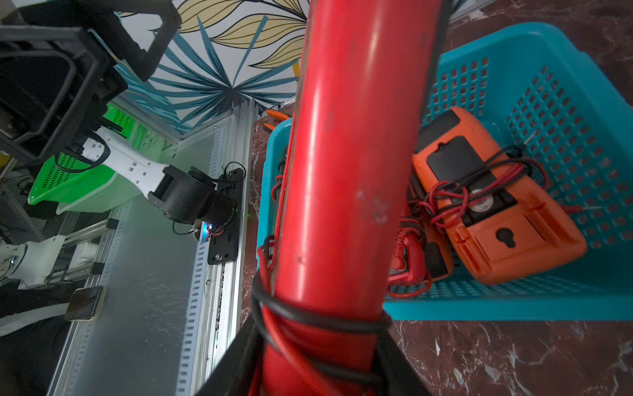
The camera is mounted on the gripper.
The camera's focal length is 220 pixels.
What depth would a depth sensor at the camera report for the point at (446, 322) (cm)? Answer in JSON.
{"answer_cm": 25.8}
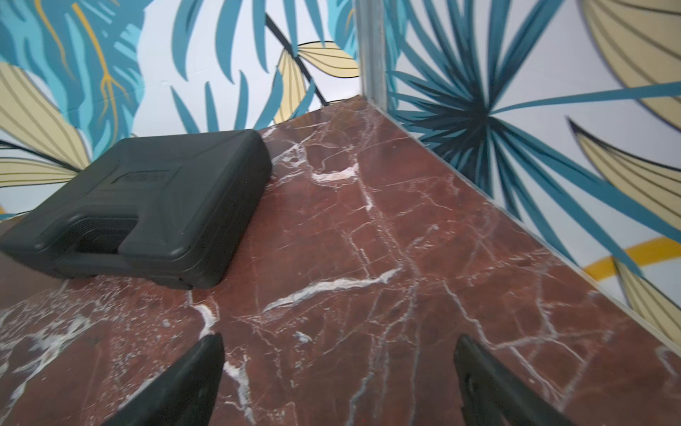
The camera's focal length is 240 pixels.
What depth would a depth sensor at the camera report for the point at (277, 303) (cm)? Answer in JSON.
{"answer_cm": 22.1}
